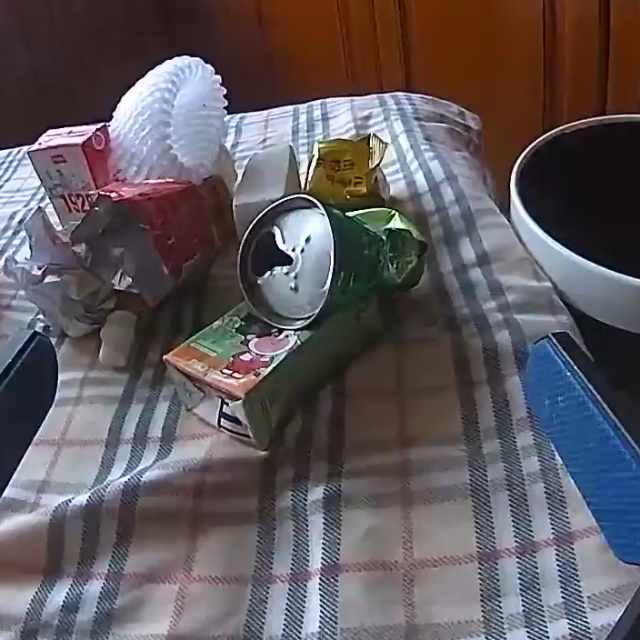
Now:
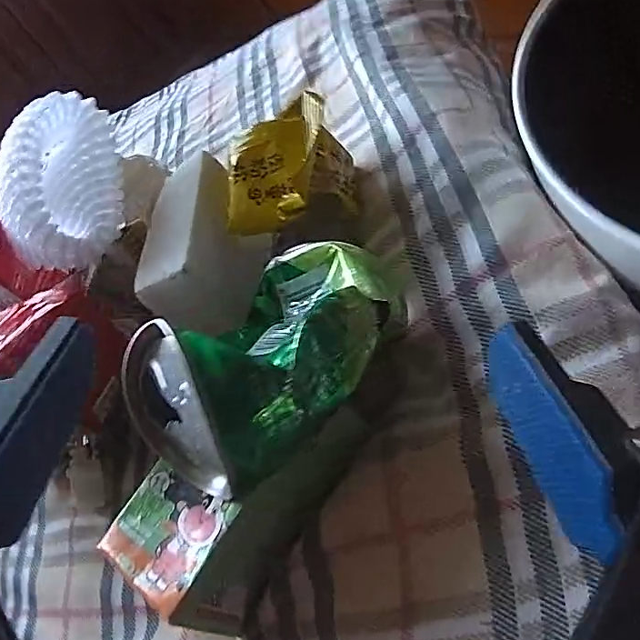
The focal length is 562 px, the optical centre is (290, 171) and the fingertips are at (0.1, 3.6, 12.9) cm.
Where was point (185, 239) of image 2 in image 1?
[279, 184]
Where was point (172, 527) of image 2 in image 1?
[243, 347]
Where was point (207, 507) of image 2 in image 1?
[278, 335]
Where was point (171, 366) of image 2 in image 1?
[300, 226]
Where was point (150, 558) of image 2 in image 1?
[223, 363]
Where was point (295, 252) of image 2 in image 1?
[366, 210]
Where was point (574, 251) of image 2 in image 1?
[532, 266]
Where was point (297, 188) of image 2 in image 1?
[362, 183]
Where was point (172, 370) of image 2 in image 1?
[300, 228]
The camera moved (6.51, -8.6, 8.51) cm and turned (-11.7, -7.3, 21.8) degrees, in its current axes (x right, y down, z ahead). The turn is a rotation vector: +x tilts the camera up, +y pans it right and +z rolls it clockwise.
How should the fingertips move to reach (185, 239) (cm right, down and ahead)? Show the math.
In image 1: (279, 184)
Lens distortion: small
With the camera's turn undone = (279, 184) rotated by (11.7, 7.3, -21.8) degrees = (333, 60)
Disparity in y = 60 − 239 = -179 px
Pixels from centre = 60 − 171 = -111 px
Depth = (focal length × move down − pixels from centre × move ahead) / disparity = (562 × (-8.6) − (-111) × 8.51) / (-179) = (-4833.2 − (-944.61)) / (-179) = -3888.59 / (-179) = 21.7 cm
Right of the camera = (x − centre x) × depth / focal length = (185 − 290) × 21.7 / 562 = -4.1 cm
Down from the camera = (y − centre y) × depth / focal length = (239 − 171) × 21.7 / 562 = 2.6 cm
Offset = (right, down, depth) − fingertips = (-4.1, 2.6, 21.7) − (0.1, 3.6, 12.9) = (-4.2, -1.0, 8.8) cm
Is that point where the fingertips would close? no
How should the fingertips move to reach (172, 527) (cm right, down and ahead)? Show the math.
In image 1: (243, 347)
Lens distortion: too large to triangulate
Depth by eye ≈ 14.6 cm
Right of the camera ≈ -3.7 cm
Down from the camera ≈ 11.1 cm
Offset = (right, down, depth) − fingertips = (-3.7, 11.1, 14.6) − (0.1, 3.6, 12.9) = (-3.8, 7.5, 1.7) cm
Is that point where the fingertips would close? no
